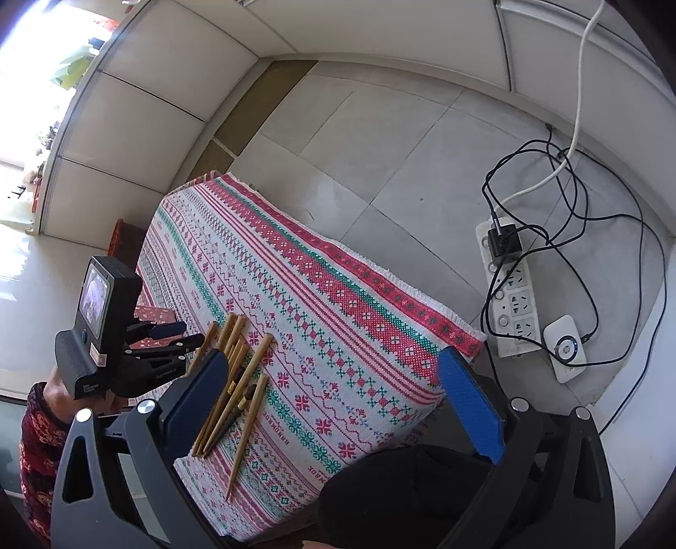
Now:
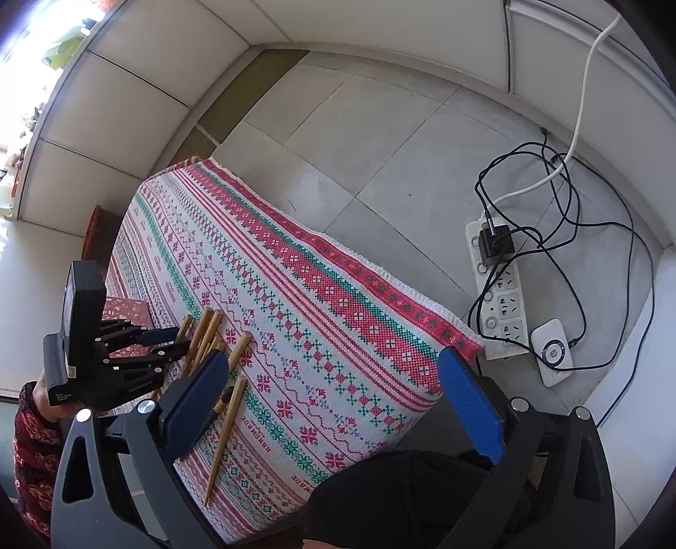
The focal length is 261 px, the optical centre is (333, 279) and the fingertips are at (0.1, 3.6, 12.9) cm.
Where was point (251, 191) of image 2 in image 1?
[268, 203]
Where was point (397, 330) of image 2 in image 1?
[401, 327]
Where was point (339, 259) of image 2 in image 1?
[349, 264]
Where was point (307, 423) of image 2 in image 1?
[322, 415]
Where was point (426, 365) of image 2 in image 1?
[428, 358]
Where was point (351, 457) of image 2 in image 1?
[361, 447]
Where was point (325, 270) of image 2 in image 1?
[337, 275]
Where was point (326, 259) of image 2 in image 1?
[338, 264]
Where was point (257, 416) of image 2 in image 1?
[276, 411]
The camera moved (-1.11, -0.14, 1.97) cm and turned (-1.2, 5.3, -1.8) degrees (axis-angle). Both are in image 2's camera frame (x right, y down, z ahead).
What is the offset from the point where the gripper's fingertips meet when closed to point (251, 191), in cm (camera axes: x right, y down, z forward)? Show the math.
In image 1: (268, 203)
Lens distortion: small
With the camera's turn undone = (268, 203) rotated by (1.2, -5.3, 1.8) degrees = (244, 192)
Disparity in x = 244 - 251 = -7 px, too small to triangulate
Depth ≈ 30.0 cm
Right of the camera ≈ -10.2 cm
Down from the camera ≈ -10.9 cm
From the fingertips = (right, down, depth) - fingertips = (-10.2, -10.9, 30.0) - (0.1, 3.6, 12.9) = (-10.3, -14.5, 17.1) cm
Is that point where the fingertips would close? no
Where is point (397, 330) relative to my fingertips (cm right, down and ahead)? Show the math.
In image 1: (401, 327)
Lens distortion: small
With the camera's turn undone = (401, 327) rotated by (1.2, -5.3, 1.8) degrees = (374, 322)
Disparity in x = 374 - 397 = -23 px
Pixels from centre = 374 - 333 = 41 px
Depth = (focal length · move right - pixels from centre · move ahead) / disparity = (261 · (-1.11) - 41 · 1.97) / (-23) = (-289.71 - 80.77) / (-23) = -370.48 / (-23) = 16.1 cm
Right of the camera ≈ 4.1 cm
Down from the camera ≈ 3.3 cm
From the fingertips = (right, down, depth) - fingertips = (4.1, 3.3, 16.1) - (0.1, 3.6, 12.9) = (4.0, -0.3, 3.2) cm
Is that point where the fingertips would close? no
